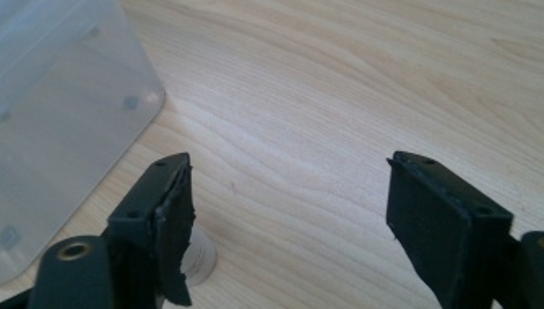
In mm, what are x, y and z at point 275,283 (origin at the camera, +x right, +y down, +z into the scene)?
(2, 71, 193)

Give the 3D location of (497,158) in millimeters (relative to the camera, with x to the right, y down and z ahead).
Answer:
(135, 3, 215)

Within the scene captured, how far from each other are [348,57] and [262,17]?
3.23 inches

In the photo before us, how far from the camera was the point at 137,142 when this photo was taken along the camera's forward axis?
0.24 meters

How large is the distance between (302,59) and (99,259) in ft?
0.75

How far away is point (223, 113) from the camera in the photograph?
249 mm

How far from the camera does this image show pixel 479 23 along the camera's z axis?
26.5cm

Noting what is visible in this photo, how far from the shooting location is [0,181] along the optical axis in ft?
0.55

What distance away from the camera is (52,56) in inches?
6.33

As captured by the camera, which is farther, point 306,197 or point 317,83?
point 317,83

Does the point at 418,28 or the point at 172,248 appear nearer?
the point at 172,248

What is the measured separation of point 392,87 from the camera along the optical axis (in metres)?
0.25

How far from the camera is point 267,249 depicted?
202mm

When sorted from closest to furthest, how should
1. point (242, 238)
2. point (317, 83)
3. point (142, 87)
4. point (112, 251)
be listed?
point (112, 251)
point (242, 238)
point (142, 87)
point (317, 83)

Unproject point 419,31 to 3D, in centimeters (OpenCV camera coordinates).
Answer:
(11.1, -9.2, 26.6)

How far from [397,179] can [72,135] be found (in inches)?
6.96

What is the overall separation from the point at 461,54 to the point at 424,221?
0.704 feet

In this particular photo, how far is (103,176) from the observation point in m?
0.23

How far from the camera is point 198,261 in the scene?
199mm

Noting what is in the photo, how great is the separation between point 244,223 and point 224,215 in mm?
13

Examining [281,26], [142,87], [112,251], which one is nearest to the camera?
[112,251]

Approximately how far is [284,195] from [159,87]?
12.1 centimetres

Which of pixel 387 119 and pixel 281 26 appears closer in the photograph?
pixel 387 119
